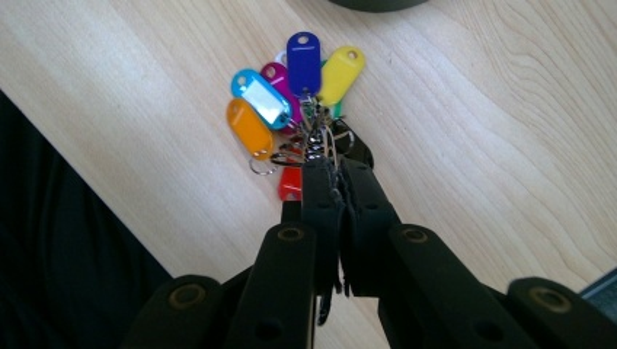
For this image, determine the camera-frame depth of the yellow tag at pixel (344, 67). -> About 203 millimetres
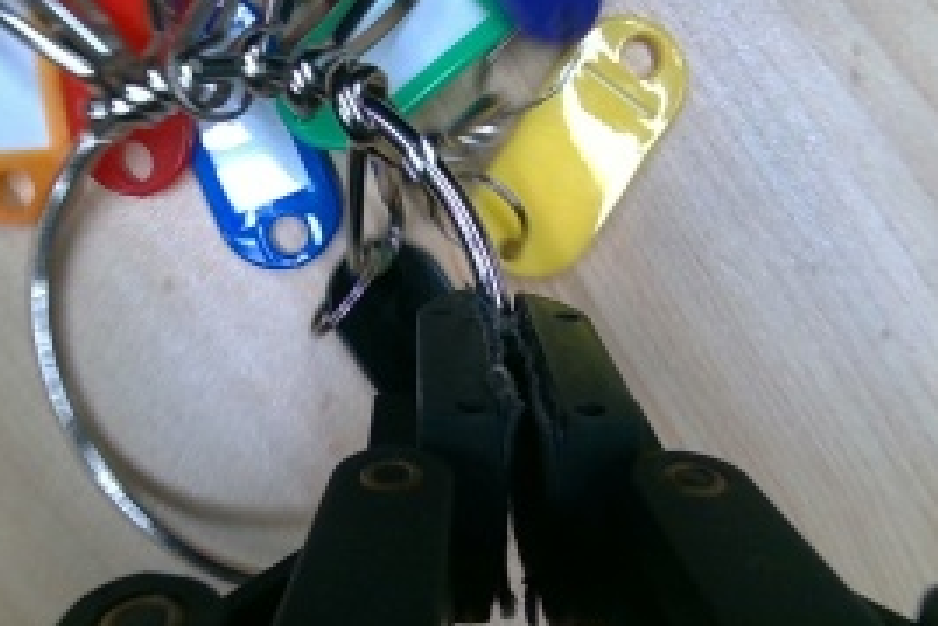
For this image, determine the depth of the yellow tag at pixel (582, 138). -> About 125 millimetres
